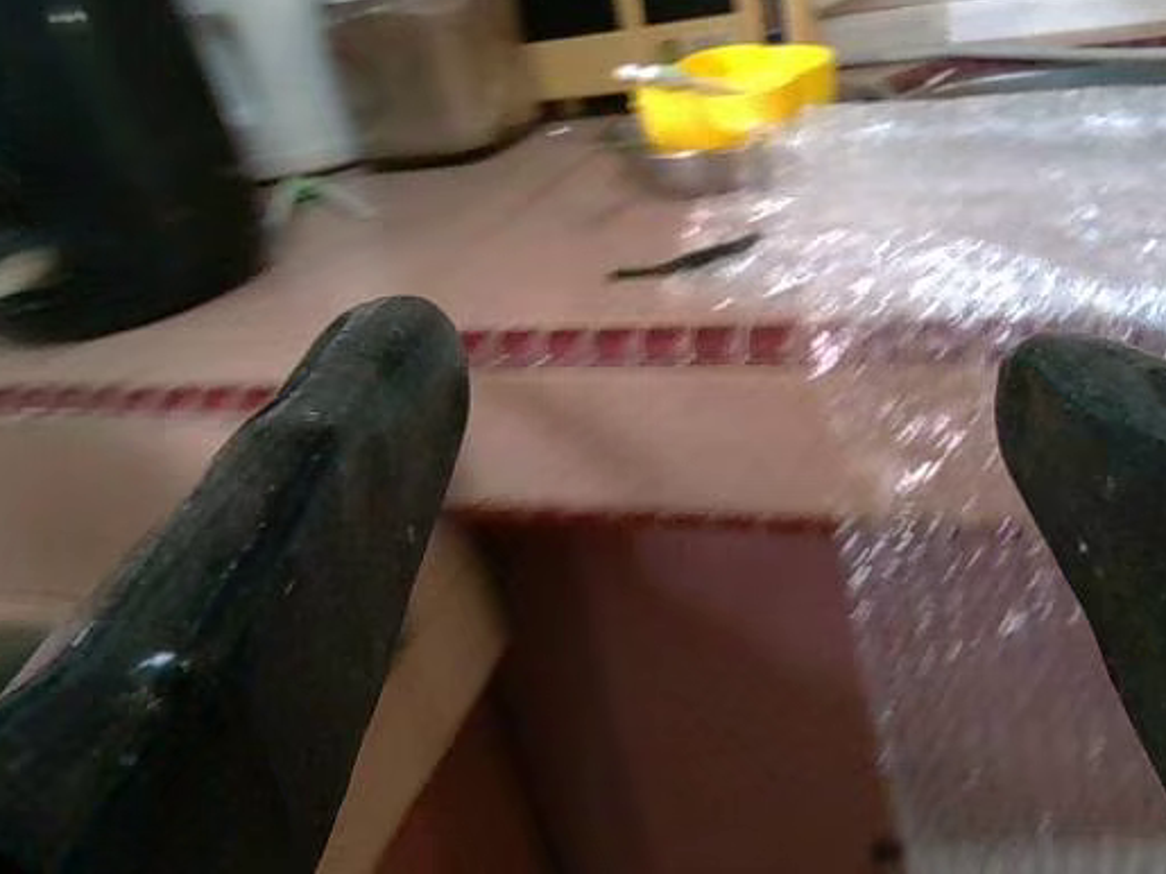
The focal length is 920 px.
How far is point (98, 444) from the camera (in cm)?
36.9
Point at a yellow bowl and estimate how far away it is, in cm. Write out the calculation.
Pixel: (779, 80)
Endpoints: (638, 110), (835, 82)
Apparent span = √((835 − 638)² + (110 − 82)²) = 199 px
Physical span ≈ 10.3 cm
Depth = focal length × physical span / apparent span = 920 × 10.3 / 199 = 47.6 cm
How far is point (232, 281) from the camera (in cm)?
46.9
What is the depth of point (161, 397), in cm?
36.1
